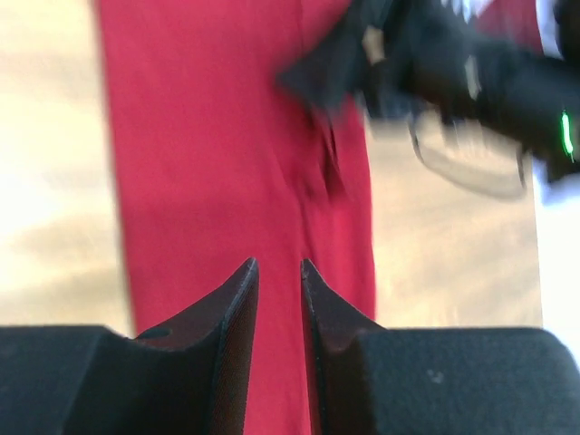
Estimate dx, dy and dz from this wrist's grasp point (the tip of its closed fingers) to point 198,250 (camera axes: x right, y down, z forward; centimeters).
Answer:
(-6.5, 0.3, 11.8)

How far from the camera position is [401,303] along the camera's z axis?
1.290 feet

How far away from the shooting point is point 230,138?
0.284 metres

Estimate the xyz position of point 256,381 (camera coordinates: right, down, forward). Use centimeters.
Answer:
(-2.9, 13.2, 29.2)

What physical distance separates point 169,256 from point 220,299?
0.562 feet

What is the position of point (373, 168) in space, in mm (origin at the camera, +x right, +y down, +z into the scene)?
(86, -57, 373)

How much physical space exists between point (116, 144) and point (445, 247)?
37.9 cm

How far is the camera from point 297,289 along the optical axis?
0.315 metres

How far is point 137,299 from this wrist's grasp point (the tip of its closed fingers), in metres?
0.142

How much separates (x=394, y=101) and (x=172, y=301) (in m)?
0.205

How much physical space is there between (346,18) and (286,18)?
0.382 feet

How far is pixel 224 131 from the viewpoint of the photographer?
282 mm

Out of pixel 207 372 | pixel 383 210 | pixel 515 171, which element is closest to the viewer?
pixel 207 372

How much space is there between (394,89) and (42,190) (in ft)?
0.741

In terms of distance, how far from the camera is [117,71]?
0.239 metres

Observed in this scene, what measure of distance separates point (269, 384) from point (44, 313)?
176mm

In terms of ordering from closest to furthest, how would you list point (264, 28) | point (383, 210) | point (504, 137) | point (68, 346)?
point (68, 346) → point (504, 137) → point (264, 28) → point (383, 210)

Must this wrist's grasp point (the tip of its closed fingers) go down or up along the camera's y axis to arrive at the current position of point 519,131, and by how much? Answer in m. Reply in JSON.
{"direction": "up", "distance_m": 0.066}

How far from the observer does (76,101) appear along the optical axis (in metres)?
0.226

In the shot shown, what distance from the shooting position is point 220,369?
3.15 inches

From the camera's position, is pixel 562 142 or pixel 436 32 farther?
pixel 436 32

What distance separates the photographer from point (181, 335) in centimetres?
7.1

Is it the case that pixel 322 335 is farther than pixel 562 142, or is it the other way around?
pixel 562 142

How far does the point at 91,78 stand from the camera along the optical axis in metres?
0.231

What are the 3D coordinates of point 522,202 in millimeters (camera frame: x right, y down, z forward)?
(364, -31, 555)

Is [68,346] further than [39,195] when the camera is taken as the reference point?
No

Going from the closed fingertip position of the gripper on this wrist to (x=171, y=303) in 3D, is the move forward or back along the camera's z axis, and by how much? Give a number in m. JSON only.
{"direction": "forward", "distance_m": 0.107}
